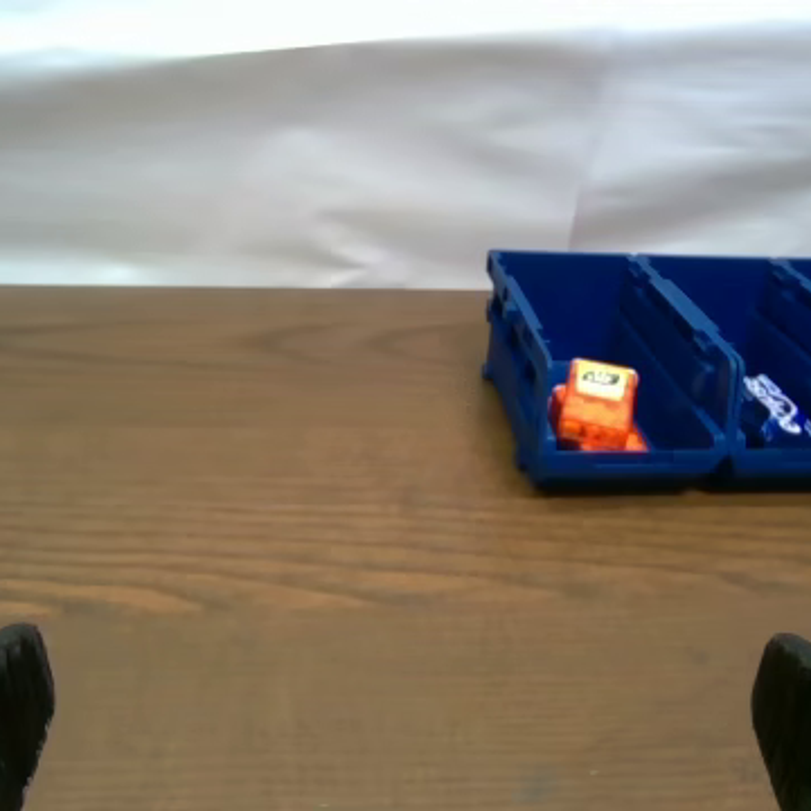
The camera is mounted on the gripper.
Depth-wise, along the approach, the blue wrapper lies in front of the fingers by 12 inches.
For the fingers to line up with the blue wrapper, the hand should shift 8 inches right.
